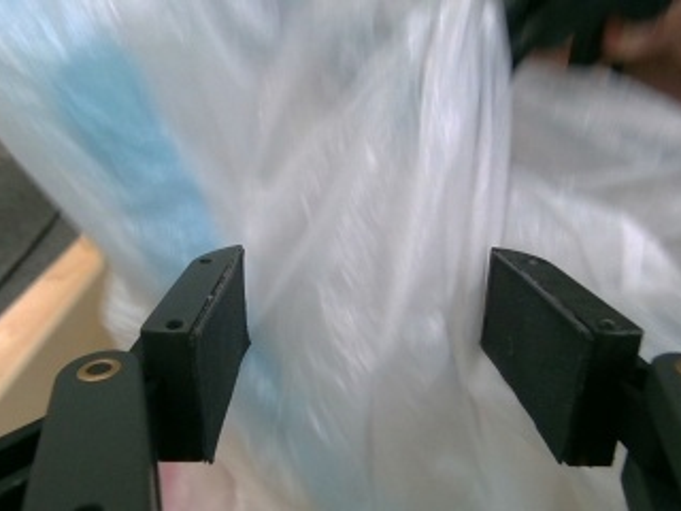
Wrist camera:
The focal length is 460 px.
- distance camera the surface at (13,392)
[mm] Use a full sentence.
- Relative to the camera, the surface at (13,392) sits at a depth of 415 mm.
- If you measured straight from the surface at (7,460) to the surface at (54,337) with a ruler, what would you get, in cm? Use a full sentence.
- The surface at (7,460) and the surface at (54,337) are 46.5 cm apart.
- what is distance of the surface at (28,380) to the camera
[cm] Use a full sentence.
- The depth of the surface at (28,380) is 42.4 cm.
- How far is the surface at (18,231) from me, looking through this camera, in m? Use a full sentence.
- Relative to the camera, the surface at (18,231) sits at a depth of 1.372 m.
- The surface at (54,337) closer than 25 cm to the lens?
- No
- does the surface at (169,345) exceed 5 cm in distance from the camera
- Yes
